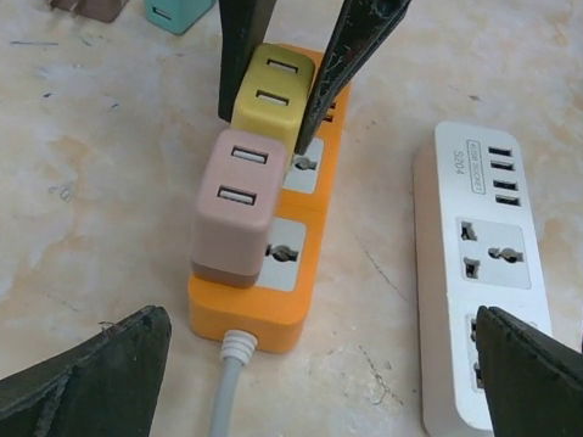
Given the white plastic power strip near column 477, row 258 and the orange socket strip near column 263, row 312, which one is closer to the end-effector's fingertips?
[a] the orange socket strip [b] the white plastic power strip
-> [a]
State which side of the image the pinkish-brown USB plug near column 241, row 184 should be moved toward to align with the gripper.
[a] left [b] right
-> [b]
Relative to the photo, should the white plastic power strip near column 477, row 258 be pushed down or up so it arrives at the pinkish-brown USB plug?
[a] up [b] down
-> [a]
